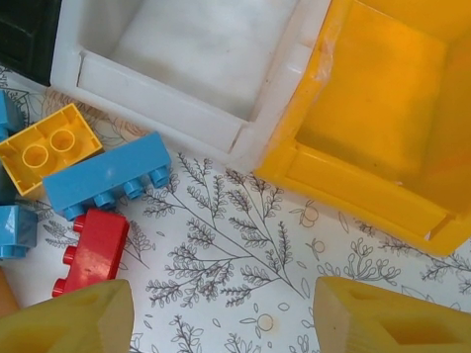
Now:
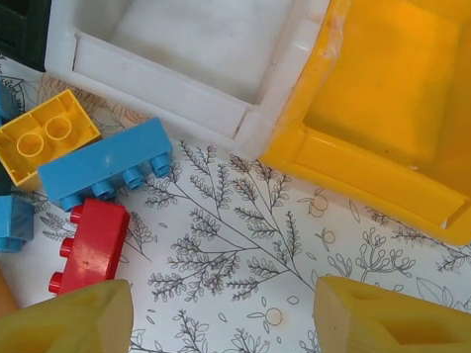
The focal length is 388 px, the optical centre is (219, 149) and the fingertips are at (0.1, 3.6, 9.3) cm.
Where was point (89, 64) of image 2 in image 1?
[93, 81]
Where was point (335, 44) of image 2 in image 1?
[326, 67]
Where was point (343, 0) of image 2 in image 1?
[334, 26]
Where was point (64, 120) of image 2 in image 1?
[68, 132]
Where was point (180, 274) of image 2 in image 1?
[177, 280]
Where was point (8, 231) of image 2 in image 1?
[14, 240]
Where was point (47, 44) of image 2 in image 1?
[53, 61]
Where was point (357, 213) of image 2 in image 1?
[346, 223]
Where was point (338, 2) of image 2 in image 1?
[329, 27]
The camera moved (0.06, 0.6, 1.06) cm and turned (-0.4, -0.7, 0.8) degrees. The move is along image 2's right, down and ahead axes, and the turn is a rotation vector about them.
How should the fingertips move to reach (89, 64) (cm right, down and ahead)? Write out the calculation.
In image 1: (93, 81)
Lens distortion: small
Without the rotation = (93, 81) rotated by (0.4, 0.7, -0.8) degrees = (97, 80)
Parallax in y = 80 − 64 = 16 px
Pixels from centre = 80 − 149 = -69 px
Depth = (focal length × move down − pixels from centre × move ahead) / parallax = (388 × 0.6 − (-69) × 1.06) / 16 = (232.8 − (-73.14)) / 16 = 305.94 / 16 = 19.1 cm
Right of the camera = (x − centre x) × depth / focal length = (89 − 219) × 19.1 / 388 = -6.4 cm
Down from the camera = (y − centre y) × depth / focal length = (64 − 149) × 19.1 / 388 = -4.2 cm
Offset = (right, down, depth) − fingertips = (-6.4, -4.2, 19.1) − (0.1, 3.6, 9.3) = (-6.5, -7.8, 9.8) cm
If I closed now, would that point be between the fingertips? no
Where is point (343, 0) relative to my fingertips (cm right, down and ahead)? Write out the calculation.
In image 1: (334, 26)
Lens distortion: small
Without the rotation = (334, 26) rotated by (0.4, 0.7, -0.8) degrees = (338, 21)
Parallax in y = 21 − 0 = 21 px
Pixels from centre = 21 − 149 = -128 px
Depth = (focal length × move down − pixels from centre × move ahead) / parallax = (388 × 0.6 − (-128) × 1.06) / 21 = (232.8 − (-135.68)) / 21 = 368.48 / 21 = 17.5 cm
Right of the camera = (x − centre x) × depth / focal length = (343 − 219) × 17.5 / 388 = 5.6 cm
Down from the camera = (y − centre y) × depth / focal length = (0 − 149) × 17.5 / 388 = -6.7 cm
Offset = (right, down, depth) − fingertips = (5.6, -6.7, 17.5) − (0.1, 3.6, 9.3) = (5.5, -10.3, 8.2) cm
If I closed now, would that point be between the fingertips? no
